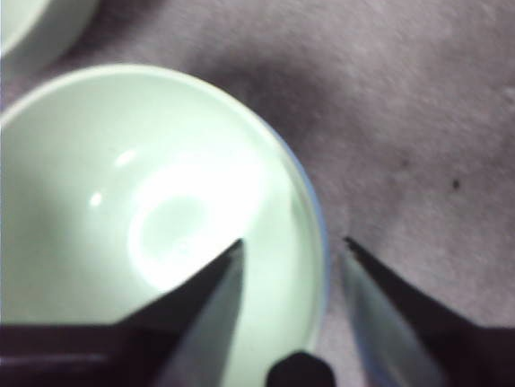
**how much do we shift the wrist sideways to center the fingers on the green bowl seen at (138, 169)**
Looks like 74 millimetres to the left.

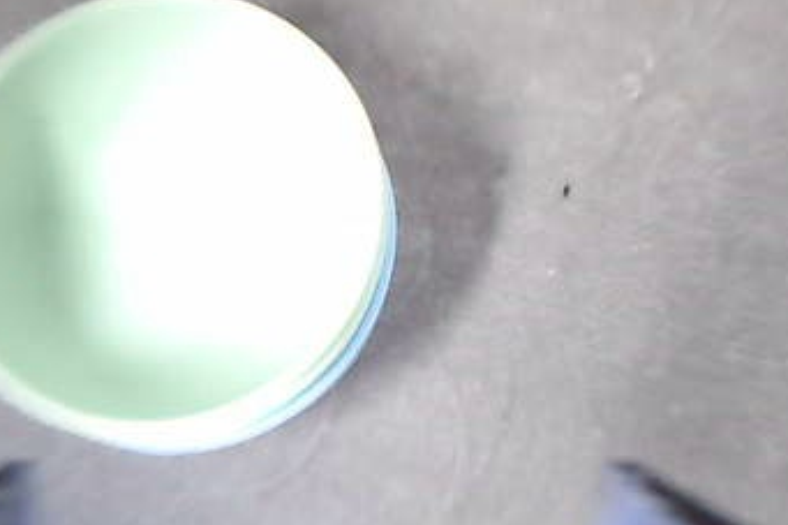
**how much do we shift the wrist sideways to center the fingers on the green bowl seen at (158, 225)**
Looks like 60 millimetres to the left.

